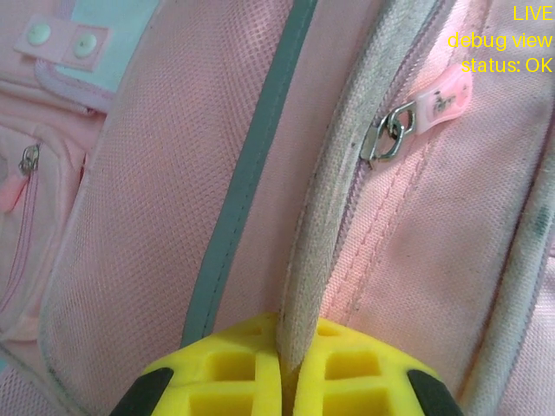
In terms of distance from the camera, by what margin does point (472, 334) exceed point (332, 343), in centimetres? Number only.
4.1
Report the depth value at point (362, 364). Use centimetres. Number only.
7.0
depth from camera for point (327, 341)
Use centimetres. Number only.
7.6
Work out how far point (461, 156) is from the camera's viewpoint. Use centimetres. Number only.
13.1
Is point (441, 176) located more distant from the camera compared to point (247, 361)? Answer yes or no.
yes
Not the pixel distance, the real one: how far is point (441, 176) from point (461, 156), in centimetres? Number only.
1.2
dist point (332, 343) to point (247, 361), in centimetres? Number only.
1.9
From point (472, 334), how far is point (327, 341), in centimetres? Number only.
7.0
